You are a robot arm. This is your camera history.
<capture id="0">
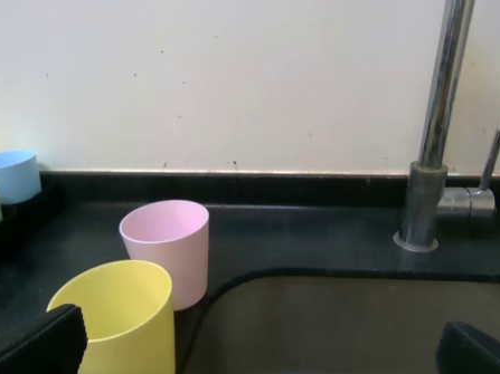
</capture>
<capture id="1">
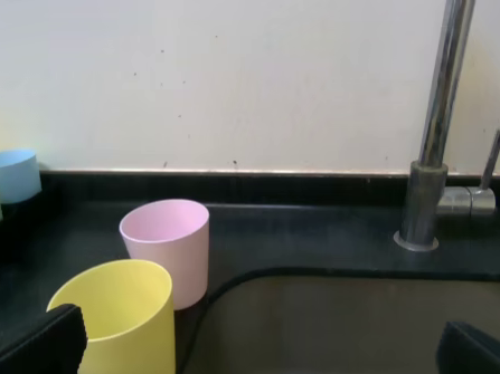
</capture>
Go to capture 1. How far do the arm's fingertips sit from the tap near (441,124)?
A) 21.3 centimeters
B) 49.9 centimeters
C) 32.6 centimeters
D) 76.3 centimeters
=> C)
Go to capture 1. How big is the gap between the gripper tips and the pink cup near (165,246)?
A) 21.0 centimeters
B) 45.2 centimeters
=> A)
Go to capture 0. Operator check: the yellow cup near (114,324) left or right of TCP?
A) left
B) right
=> A)
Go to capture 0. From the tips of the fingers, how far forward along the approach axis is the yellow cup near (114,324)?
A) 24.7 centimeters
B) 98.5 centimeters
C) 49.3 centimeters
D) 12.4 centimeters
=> D)
